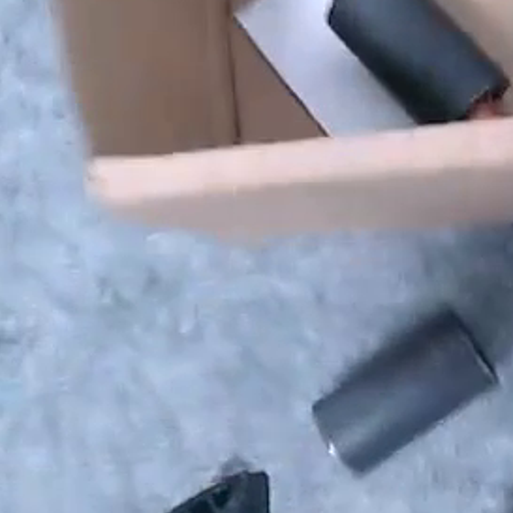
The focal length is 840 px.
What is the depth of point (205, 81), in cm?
17.1
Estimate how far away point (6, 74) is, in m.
0.196
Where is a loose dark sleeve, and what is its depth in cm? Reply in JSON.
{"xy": [403, 391], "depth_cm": 16.1}
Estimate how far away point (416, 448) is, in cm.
17.7
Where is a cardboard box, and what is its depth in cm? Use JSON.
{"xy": [512, 166], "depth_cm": 10.9}
